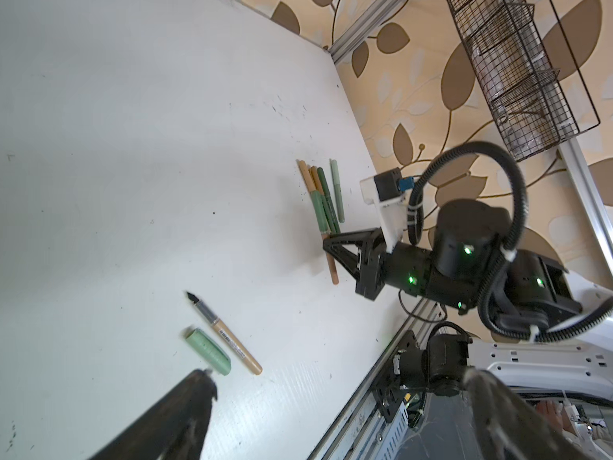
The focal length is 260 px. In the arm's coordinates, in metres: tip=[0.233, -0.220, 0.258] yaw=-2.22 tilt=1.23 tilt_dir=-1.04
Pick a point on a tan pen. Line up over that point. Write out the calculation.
Tan pen: pixel (210, 316)
Going straight down, the gripper lands at: (131, 410)
Gap right in the image ~ 0.042 m
Gap up in the image ~ 0.085 m
Image right, in the arm's axes = (cos(yaw), sin(yaw)) = (cos(-2.22), sin(-2.22)) = (-0.605, -0.797)
Image up, in the arm's axes = (-sin(yaw), cos(yaw)) = (0.797, -0.605)
Move = gap right * image right + gap up * image up = 0.042 * (-0.605, -0.797) + 0.085 * (0.797, -0.605) = (0.042, -0.085) m
Goal = tip + move = (0.233, -0.220) + (0.042, -0.085) = (0.275, -0.305) m
Length of the move = sqrt(0.042**2 + (-0.085)**2) = 0.095 m
Lined up to begin with (within 0.02 m)? 0.095 >= 0.02, so no
